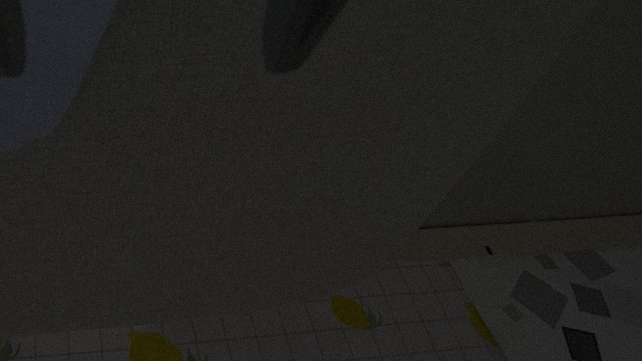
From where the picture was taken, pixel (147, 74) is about 23.7 cm away.
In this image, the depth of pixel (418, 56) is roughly 29.5 cm.
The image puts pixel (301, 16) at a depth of 9.2 cm.
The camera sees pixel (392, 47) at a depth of 28.3 cm.
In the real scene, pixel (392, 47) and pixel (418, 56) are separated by 1.8 cm, point to point.
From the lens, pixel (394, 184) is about 38.9 cm away.
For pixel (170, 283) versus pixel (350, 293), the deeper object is pixel (350, 293).
